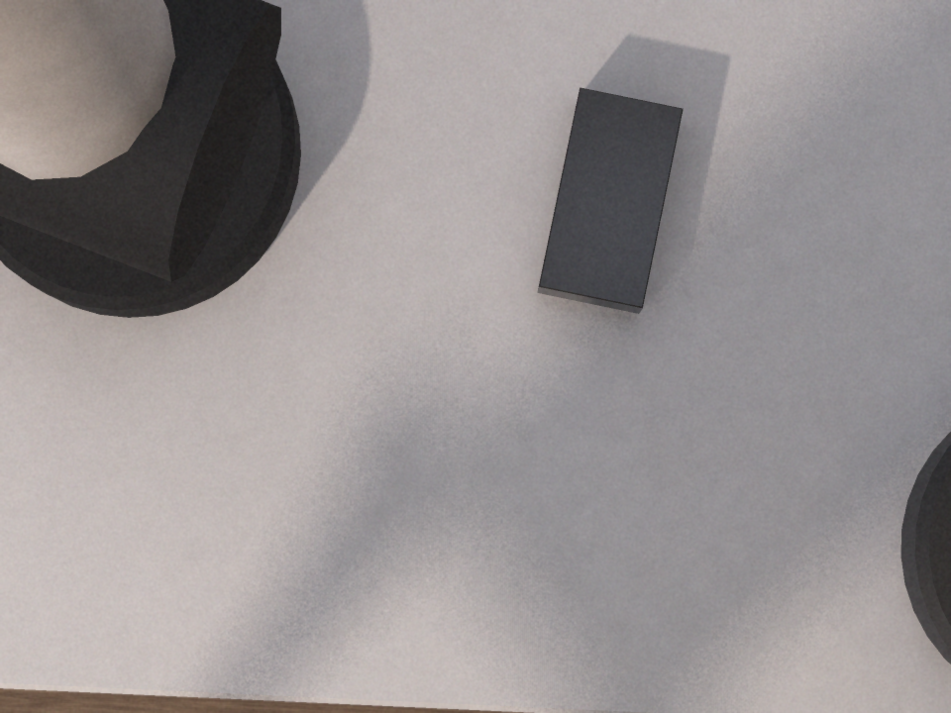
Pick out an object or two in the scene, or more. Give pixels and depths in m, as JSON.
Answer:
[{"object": "block", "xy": [610, 200], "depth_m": 0.819}]

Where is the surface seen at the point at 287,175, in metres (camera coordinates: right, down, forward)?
(-0.064, -0.061, 0.808)

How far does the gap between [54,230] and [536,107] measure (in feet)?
0.669

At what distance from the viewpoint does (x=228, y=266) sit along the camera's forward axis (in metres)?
0.805

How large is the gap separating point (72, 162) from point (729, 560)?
0.288m

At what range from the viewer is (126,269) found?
80.2 centimetres

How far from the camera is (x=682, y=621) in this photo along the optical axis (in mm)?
827

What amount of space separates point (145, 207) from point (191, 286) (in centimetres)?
12.1

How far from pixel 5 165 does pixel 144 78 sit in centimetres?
7.1

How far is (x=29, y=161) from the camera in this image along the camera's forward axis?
662mm

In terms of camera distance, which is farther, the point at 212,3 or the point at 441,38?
the point at 441,38

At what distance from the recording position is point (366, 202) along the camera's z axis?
83.9 cm

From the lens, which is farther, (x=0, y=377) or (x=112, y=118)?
(x=0, y=377)

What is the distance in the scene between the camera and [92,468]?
0.832 meters

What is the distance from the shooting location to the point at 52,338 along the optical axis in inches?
32.89

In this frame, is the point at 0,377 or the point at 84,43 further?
the point at 0,377

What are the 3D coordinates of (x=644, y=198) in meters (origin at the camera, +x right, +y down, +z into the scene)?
(0.058, -0.054, 0.819)

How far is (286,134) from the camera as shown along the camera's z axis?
0.807 m
